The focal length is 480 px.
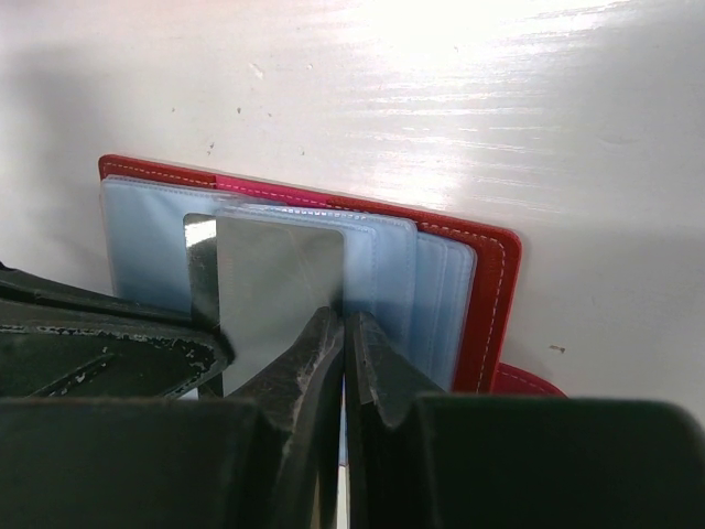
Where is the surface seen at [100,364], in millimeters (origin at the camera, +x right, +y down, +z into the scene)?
(-83, 33, 157)

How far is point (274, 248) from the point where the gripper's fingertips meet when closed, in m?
0.032

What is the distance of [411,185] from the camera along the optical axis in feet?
0.445

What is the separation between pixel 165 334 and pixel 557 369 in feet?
0.413

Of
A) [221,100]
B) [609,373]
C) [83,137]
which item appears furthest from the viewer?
[83,137]

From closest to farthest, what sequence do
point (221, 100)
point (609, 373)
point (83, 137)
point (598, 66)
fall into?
point (598, 66)
point (609, 373)
point (221, 100)
point (83, 137)

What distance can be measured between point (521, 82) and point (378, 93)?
0.124 feet

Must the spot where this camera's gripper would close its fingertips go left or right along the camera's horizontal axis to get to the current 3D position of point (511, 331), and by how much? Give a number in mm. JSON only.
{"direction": "right", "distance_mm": 48}

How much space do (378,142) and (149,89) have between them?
0.088 metres

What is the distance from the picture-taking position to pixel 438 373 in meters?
0.145

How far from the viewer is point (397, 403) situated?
75mm

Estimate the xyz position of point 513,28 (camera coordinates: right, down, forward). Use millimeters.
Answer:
(38, -56, 111)

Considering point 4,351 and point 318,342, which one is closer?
point 318,342

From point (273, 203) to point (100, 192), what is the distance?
0.258 ft

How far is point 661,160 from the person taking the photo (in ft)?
0.351

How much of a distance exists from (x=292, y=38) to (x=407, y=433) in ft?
0.410

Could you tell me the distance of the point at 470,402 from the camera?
3.4 cm

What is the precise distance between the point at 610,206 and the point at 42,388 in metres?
0.176

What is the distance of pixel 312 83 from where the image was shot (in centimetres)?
13.8

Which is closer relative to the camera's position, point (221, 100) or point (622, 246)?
point (622, 246)

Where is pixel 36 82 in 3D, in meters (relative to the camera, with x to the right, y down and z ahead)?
(-0.128, -0.074, 0.190)

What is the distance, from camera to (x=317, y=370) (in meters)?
0.095

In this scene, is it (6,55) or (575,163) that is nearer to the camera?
(575,163)

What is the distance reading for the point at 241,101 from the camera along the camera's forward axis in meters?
0.151

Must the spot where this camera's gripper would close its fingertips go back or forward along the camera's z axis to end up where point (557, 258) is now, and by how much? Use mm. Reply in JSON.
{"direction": "back", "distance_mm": 25}

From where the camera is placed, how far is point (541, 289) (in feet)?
0.424

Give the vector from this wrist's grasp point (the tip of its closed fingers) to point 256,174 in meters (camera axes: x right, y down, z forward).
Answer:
(-0.030, -0.048, 0.009)
